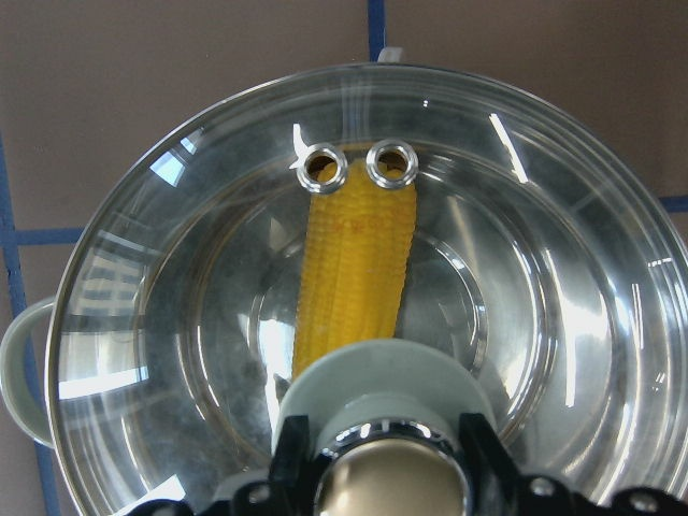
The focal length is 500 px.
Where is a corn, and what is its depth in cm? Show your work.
Location: (361, 226)
Edges: (303, 265), (404, 278)
Apparent size = sqrt((404 - 303)^2 + (278 - 265)^2) = 102 px
Physical size ≈ 4.8 cm
Distance from the camera = focal length * physical size / apparent size = 500 * 4.8 / 102 = 23.5 cm
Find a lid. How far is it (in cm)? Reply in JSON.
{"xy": [548, 271], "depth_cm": 25.0}
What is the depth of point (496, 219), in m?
0.26
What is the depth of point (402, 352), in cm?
16.1
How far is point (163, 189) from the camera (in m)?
0.18
